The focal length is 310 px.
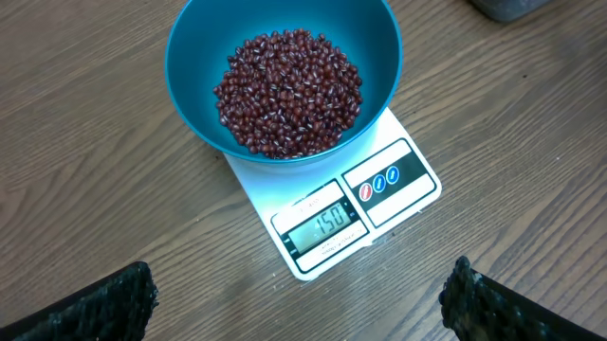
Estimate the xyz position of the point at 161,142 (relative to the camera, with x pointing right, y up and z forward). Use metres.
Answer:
(-0.145, 0.029, 0.311)

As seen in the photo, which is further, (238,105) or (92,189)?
(92,189)

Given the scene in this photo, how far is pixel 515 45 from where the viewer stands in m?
0.324

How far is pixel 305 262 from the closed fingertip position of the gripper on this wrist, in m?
0.169

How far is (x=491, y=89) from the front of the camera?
31.1 centimetres

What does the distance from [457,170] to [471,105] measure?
0.236 feet

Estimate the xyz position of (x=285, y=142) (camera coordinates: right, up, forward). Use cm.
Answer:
(-1.6, 2.3, 24.8)

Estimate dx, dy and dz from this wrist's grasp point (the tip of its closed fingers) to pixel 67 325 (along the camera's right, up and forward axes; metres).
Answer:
(-0.048, 0.002, -0.032)

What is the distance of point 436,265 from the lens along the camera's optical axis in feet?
0.879

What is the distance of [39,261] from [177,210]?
13.5cm

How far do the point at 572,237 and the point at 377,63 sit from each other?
0.758ft

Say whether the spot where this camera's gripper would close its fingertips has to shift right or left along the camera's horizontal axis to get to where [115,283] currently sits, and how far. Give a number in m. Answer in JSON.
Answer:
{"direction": "left", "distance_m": 0.047}

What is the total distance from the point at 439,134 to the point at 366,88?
0.311 feet

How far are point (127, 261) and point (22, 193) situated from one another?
5.31 inches

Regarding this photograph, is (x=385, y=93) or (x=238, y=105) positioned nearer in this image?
(x=385, y=93)

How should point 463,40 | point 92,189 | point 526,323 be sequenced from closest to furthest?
point 526,323
point 92,189
point 463,40

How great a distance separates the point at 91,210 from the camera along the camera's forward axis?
29.5 cm

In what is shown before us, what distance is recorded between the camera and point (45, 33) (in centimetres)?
35.6

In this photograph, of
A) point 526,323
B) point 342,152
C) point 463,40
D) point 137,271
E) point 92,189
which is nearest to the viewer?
point 526,323

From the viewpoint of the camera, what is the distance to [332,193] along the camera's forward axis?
26.9cm

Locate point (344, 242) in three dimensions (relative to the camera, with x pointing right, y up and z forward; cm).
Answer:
(3.4, -6.0, 26.2)

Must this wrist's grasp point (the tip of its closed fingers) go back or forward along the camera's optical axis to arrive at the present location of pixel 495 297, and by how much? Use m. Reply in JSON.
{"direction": "back", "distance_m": 0.021}

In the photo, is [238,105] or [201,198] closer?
[238,105]

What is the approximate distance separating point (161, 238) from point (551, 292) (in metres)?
0.345

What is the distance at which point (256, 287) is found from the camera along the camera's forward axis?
0.884ft

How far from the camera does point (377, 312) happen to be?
0.260 metres

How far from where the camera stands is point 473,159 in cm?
29.2
